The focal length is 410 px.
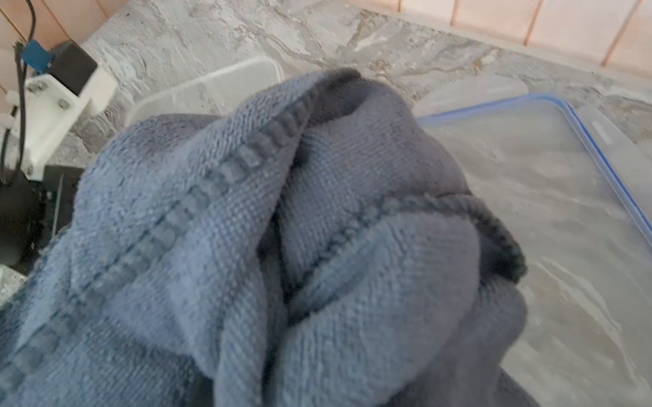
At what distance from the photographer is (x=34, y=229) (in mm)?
226

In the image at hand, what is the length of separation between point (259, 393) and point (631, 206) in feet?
1.242

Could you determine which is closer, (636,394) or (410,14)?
(636,394)

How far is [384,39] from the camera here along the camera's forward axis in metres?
0.471

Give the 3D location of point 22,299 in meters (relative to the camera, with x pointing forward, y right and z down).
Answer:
(0.082, -0.064, 0.019)

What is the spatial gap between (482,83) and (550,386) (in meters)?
0.248

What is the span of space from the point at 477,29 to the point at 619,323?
11.54 inches

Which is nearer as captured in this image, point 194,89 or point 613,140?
point 613,140

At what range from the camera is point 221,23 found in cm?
51.6

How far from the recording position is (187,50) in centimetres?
49.9

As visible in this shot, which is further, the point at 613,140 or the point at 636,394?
the point at 613,140

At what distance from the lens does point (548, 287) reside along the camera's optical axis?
34.1 cm

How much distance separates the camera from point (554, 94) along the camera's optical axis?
41.3 cm

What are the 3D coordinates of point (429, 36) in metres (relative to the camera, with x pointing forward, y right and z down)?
(0.465, 0.112, -0.176)

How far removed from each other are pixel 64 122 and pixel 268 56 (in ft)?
0.913

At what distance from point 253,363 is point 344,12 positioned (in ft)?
1.634

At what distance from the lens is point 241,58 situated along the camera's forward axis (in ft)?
1.586

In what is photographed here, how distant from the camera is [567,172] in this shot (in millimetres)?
379

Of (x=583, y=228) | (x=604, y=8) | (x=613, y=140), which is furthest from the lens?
(x=604, y=8)

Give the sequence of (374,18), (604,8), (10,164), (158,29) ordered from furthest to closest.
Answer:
(158,29) > (374,18) > (604,8) > (10,164)

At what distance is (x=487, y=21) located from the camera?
18.87 inches

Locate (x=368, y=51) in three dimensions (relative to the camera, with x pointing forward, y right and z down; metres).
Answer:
(0.464, 0.046, -0.162)

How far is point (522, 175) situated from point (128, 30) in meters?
0.515
